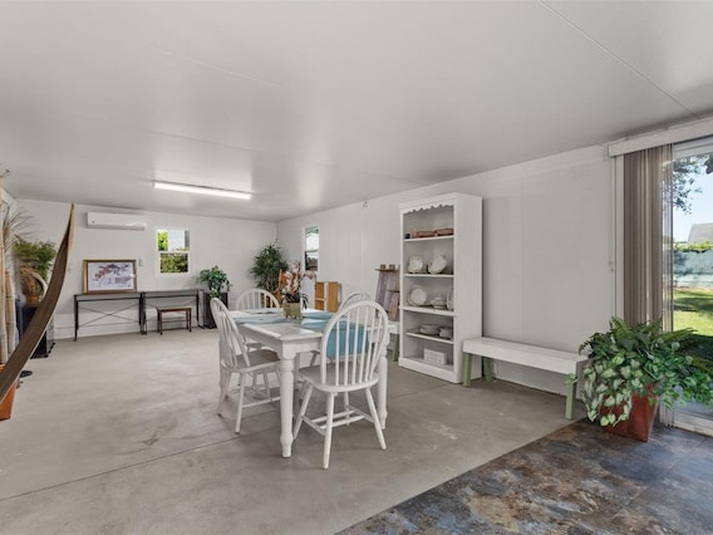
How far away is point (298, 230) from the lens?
7.99 meters

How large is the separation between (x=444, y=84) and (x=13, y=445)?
150 inches

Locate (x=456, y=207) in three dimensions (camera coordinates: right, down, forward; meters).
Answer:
(1.09, -0.66, 4.16)

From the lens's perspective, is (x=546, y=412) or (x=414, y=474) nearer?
(x=414, y=474)

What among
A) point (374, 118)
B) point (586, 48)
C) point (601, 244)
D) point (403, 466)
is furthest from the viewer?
point (601, 244)

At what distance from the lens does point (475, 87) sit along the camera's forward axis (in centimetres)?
236

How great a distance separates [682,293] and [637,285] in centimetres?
30

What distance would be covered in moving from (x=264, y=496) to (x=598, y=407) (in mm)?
2569

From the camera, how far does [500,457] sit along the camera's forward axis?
2502 millimetres

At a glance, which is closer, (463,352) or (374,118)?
(374,118)

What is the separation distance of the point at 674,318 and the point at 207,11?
3823mm

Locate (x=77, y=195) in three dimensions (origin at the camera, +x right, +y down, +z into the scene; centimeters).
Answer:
(-440, -113, 567)

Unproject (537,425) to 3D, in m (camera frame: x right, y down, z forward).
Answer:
(1.44, 1.26, 3.04)

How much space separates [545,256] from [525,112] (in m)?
1.65

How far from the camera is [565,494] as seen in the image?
6.97ft

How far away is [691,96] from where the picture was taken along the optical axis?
256 cm

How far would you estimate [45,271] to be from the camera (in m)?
5.52

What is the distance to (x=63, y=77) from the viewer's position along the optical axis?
2.13 meters

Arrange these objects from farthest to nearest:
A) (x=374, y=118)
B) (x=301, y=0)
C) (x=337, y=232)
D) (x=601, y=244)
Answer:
(x=337, y=232), (x=601, y=244), (x=374, y=118), (x=301, y=0)

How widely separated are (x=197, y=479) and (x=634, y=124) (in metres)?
4.02

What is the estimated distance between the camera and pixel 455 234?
4171 millimetres

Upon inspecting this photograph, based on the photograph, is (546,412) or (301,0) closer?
(301,0)

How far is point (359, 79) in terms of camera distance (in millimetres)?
2247
